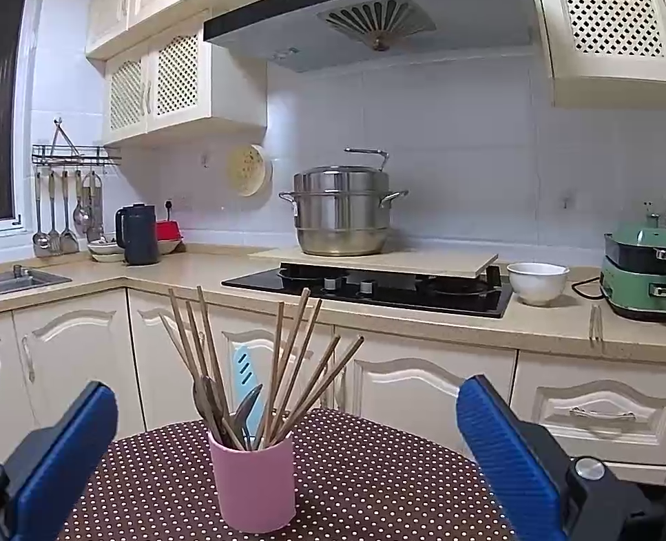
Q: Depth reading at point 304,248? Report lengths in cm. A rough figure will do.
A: ~123cm
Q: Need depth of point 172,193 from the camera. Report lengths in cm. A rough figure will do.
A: ~200cm
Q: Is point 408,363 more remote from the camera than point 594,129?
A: nope
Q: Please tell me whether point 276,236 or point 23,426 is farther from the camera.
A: point 276,236
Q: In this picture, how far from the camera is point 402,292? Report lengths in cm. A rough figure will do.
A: ~107cm
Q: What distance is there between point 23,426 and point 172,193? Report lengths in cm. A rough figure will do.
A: ~135cm
